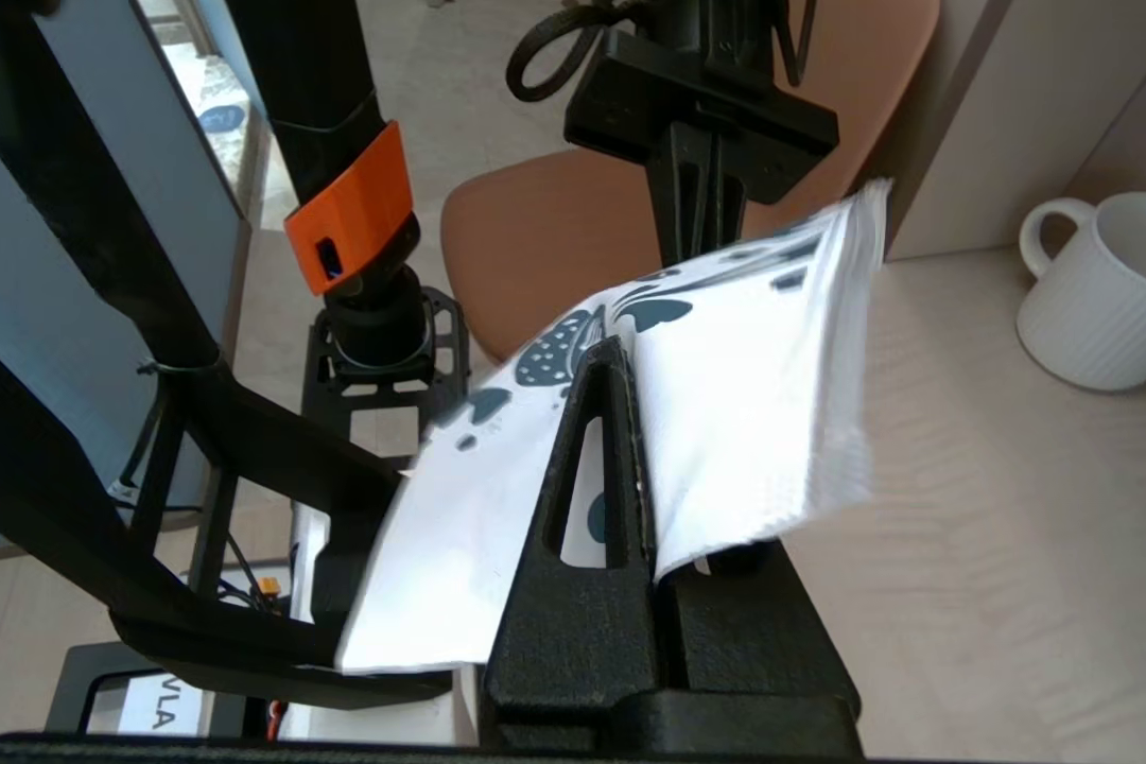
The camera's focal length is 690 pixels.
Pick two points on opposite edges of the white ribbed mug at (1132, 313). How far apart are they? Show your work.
Actual size ≈ 12.2 cm
Edges: (1132, 193), (1132, 385)
Apparent size = 385 - 193 = 192 px
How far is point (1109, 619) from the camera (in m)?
0.361
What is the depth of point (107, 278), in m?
0.183
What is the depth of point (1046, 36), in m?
0.381
